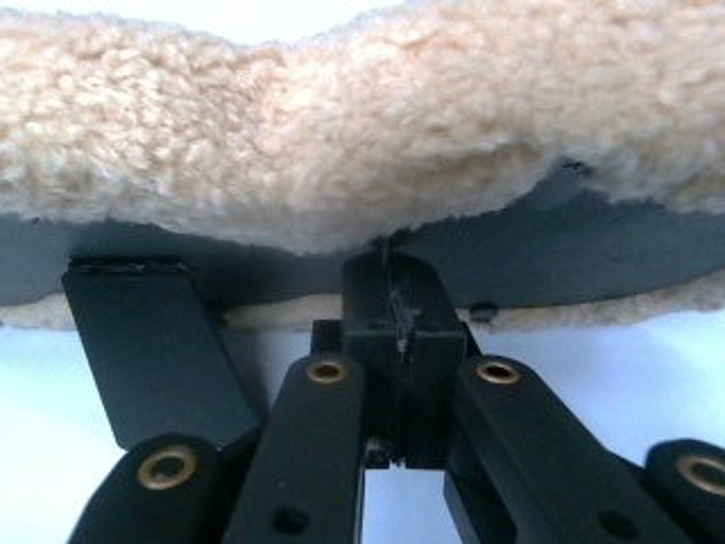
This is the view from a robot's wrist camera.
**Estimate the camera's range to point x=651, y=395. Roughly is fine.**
The distance from the camera to point x=651, y=395 is 16cm.

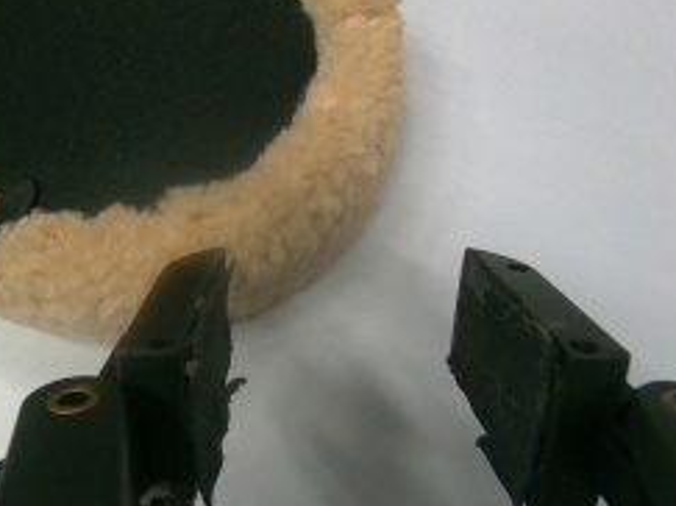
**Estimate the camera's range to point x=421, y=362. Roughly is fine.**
The distance from the camera to point x=421, y=362 is 13cm.

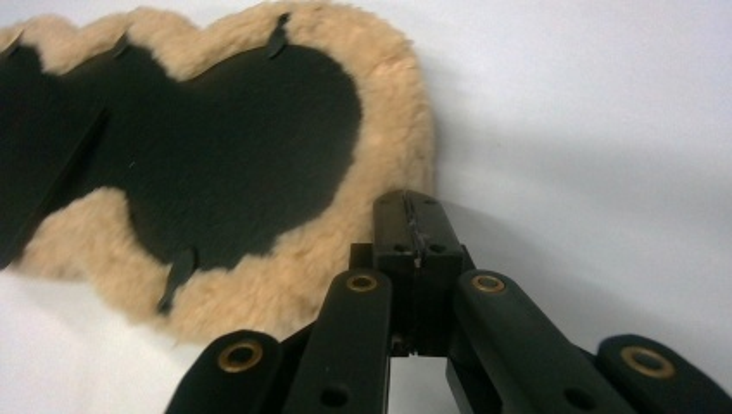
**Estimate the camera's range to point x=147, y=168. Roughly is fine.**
The distance from the camera to point x=147, y=168 is 14cm.

